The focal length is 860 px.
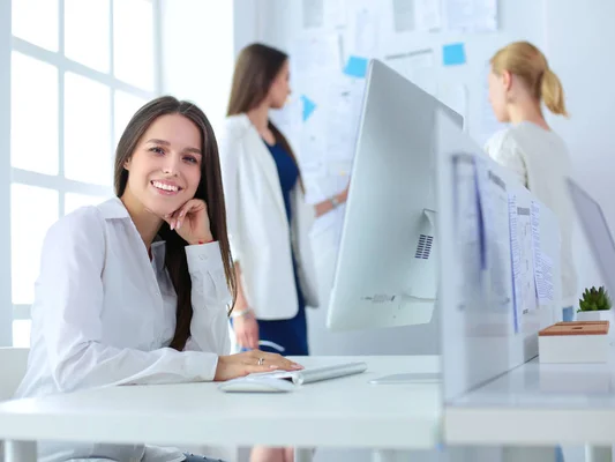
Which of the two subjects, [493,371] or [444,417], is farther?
[493,371]

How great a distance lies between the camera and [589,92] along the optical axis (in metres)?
3.49

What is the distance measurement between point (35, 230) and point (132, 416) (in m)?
1.97

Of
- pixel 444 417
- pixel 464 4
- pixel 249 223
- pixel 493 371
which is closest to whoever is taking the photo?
pixel 444 417

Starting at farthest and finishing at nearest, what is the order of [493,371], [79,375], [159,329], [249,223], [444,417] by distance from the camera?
[249,223] > [159,329] > [79,375] > [493,371] > [444,417]

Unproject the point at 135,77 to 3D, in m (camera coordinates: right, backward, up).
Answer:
(-0.72, -3.60, 0.64)

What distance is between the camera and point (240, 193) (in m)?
3.16

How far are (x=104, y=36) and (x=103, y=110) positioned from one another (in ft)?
0.96

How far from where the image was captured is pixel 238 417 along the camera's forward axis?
870 mm

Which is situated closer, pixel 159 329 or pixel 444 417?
pixel 444 417

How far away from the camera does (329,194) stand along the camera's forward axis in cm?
389

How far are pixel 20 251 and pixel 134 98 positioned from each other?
1086 mm

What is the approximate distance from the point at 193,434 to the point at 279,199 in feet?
7.68

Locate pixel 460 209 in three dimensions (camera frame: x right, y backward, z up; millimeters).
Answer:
(160, -894, 22)

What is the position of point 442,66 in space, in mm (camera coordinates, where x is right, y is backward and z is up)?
(592, -3757, 722)

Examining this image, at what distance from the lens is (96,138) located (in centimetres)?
320

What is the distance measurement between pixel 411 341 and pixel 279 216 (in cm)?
93

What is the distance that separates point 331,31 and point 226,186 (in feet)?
3.95

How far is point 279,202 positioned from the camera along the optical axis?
3.19 m

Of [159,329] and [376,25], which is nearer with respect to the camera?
[159,329]

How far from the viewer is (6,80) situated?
2330 mm

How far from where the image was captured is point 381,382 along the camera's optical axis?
1.27 m

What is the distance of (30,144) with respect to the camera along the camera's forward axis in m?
2.74
